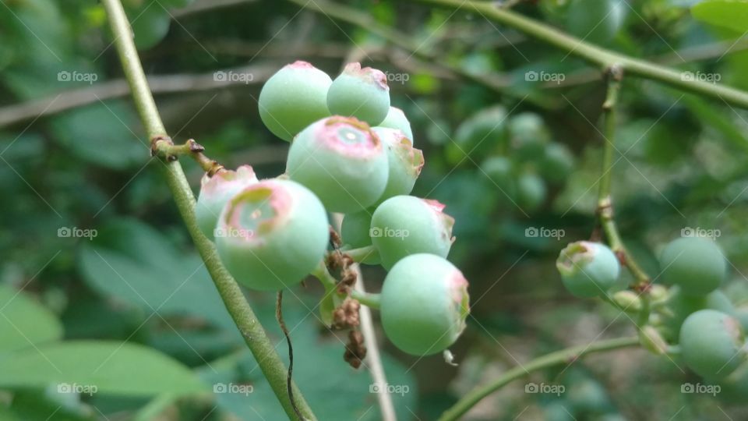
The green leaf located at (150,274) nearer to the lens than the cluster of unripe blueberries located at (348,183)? no
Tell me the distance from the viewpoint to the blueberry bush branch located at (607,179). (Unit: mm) 170
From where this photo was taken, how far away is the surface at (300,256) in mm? 112
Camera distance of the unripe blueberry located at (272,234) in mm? 110
